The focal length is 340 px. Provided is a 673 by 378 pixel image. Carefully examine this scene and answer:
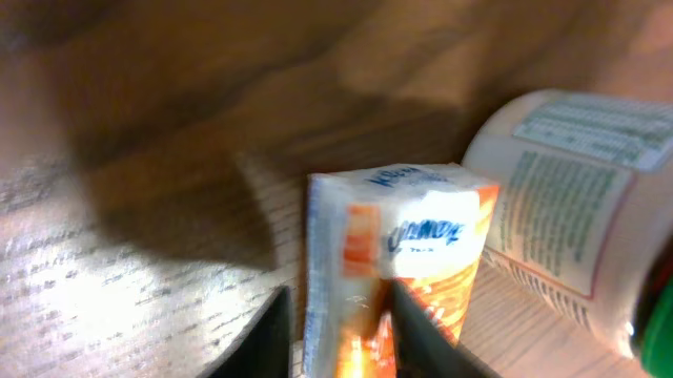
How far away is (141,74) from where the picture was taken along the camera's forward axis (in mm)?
74

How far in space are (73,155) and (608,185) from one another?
0.408 feet

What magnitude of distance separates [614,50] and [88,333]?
0.686ft

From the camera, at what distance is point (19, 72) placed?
6.5 cm

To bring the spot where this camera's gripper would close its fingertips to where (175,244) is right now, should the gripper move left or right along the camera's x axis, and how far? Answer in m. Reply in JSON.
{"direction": "left", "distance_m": 0.042}

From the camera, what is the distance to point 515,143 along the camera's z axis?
10.3 cm

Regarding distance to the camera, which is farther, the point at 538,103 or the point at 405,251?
the point at 538,103

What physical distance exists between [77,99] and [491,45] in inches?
4.58

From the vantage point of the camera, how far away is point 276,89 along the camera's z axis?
87mm

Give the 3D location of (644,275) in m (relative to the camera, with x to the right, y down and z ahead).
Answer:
(0.070, 0.020, 0.076)

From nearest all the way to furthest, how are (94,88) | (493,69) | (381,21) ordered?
(94,88), (381,21), (493,69)

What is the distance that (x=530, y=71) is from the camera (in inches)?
4.82

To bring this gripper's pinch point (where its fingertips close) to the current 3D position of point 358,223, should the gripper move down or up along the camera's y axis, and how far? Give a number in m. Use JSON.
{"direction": "up", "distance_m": 0.026}

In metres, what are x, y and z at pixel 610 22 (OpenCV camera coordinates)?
(0.108, -0.064, 0.131)

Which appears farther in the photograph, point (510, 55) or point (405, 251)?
point (510, 55)

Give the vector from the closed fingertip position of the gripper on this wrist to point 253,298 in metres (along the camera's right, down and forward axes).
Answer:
(-0.025, 0.000, 0.013)

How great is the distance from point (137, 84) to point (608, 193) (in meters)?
0.11

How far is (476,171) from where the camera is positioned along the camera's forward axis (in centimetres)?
11.0

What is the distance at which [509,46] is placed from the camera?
0.11 metres

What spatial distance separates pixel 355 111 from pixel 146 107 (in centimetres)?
5.4

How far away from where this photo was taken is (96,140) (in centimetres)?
7.5

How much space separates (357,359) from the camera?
0.09m

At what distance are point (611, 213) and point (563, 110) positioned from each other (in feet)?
0.12

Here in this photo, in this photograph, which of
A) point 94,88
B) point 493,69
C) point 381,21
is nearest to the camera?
point 94,88

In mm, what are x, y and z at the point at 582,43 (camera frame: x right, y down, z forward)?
(95, -55, 128)

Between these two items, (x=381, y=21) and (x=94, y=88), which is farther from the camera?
(x=381, y=21)

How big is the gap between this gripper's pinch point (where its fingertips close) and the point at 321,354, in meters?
0.01
